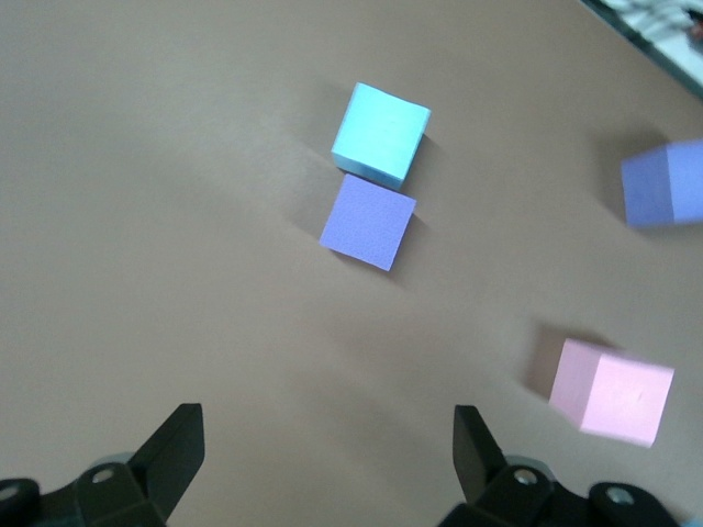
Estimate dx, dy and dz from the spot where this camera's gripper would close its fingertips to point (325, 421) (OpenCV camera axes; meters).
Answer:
(-0.017, 0.083, 0.238)

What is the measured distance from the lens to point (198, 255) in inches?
15.60

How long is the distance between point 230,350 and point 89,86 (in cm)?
27.8

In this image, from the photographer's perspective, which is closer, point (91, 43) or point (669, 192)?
point (669, 192)

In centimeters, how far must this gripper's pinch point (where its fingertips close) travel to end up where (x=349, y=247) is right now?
19.2

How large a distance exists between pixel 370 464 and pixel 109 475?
1.111ft

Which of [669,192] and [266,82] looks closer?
[669,192]

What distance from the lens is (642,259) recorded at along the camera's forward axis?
39.3cm

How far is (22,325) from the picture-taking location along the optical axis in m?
0.400

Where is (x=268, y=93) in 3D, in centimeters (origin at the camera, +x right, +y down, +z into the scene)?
(-7.9, -16.0, 38.9)

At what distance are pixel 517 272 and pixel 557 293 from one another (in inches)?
1.66

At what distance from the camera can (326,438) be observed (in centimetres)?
40.3

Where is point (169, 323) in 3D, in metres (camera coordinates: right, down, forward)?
(-0.174, 0.052, 0.399)

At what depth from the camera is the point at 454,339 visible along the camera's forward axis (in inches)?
15.68

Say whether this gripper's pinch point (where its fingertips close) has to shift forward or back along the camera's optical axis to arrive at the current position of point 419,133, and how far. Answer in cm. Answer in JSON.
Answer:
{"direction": "forward", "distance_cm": 17.0}

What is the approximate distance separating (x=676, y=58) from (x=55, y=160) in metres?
0.579

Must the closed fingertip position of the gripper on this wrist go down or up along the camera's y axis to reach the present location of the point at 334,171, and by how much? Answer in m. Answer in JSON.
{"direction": "up", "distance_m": 0.151}

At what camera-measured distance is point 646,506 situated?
0.092 meters

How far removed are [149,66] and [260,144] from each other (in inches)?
4.92

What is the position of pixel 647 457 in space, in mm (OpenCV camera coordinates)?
(278, 180, 401)

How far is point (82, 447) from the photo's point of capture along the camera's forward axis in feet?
1.329

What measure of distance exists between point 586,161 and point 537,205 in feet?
0.197

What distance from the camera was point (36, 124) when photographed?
392mm

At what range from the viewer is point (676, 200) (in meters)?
0.333
